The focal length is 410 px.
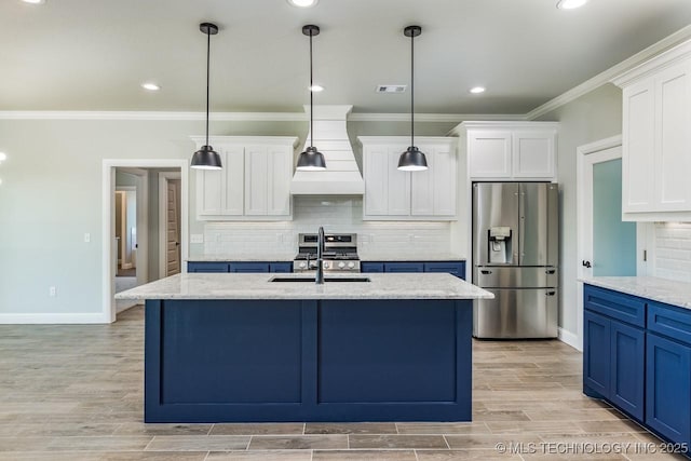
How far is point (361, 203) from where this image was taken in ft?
17.7

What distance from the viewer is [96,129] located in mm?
5277

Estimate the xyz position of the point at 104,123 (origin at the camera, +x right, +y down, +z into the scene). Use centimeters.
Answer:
(-311, -138, 527)

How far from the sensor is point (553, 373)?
3590 mm

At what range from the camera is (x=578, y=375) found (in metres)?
3.53

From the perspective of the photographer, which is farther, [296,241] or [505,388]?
[296,241]

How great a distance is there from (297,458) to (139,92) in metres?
4.01

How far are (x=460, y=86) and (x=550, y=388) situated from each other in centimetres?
296

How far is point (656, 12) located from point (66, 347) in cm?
588

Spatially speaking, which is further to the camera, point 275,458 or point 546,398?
point 546,398

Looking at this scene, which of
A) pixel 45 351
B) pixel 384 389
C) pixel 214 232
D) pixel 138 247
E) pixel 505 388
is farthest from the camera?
pixel 138 247

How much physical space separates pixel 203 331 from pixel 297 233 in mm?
2788

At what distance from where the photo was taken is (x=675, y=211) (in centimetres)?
266

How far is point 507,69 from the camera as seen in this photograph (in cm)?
378

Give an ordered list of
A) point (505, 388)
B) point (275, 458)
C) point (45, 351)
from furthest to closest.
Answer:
point (45, 351) → point (505, 388) → point (275, 458)

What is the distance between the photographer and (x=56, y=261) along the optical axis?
526 cm

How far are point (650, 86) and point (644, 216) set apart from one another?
2.98 feet

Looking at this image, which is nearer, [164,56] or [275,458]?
[275,458]

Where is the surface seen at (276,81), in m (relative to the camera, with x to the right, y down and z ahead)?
(-0.69, -1.49, 4.09)

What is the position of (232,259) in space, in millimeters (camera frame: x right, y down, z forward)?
(-1310, 338, 4742)

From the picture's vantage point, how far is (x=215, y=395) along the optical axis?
2.69m

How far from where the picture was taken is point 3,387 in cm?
325

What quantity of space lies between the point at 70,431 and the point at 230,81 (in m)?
3.20
